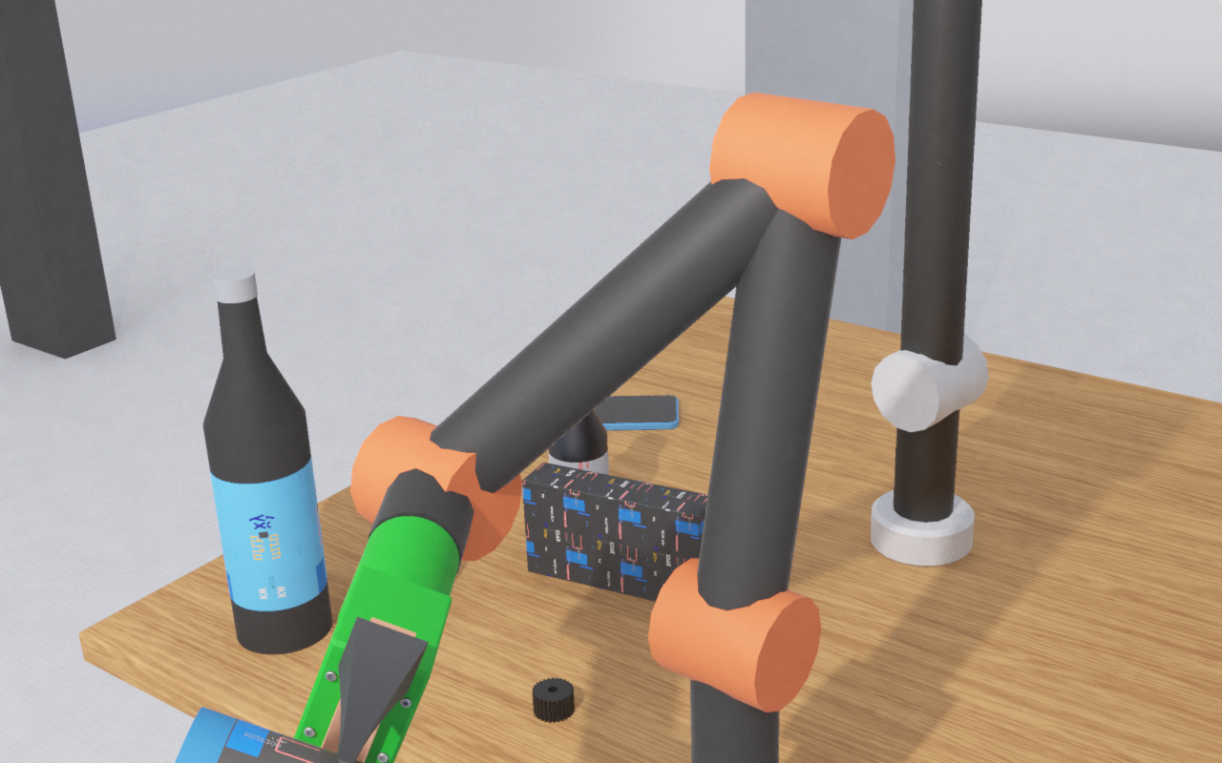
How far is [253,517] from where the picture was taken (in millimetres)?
1108

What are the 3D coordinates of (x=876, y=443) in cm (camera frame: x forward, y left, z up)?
(145.8, -26.1, -6.1)

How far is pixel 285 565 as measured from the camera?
3.706 feet

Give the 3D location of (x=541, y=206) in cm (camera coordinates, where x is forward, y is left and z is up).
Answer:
(486.7, 22.7, 57.4)

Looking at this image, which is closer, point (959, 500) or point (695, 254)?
point (695, 254)

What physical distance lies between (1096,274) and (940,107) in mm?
3190

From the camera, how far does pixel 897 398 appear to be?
3.940 ft

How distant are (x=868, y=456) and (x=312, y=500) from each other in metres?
0.562

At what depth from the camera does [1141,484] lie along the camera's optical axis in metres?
1.364

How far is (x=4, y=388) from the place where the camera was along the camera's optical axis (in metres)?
3.626

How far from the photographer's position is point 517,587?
4.053ft

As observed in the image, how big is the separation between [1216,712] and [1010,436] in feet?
1.486

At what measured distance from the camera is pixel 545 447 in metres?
0.821

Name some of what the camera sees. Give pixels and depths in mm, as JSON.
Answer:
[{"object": "bottle", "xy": [263, 484], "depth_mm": 1099}, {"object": "box", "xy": [609, 529], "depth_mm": 1201}]

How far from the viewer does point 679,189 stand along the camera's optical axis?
4.994m

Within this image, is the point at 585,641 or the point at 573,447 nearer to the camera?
the point at 585,641

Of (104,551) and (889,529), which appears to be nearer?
(889,529)

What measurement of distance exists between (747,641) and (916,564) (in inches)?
18.97
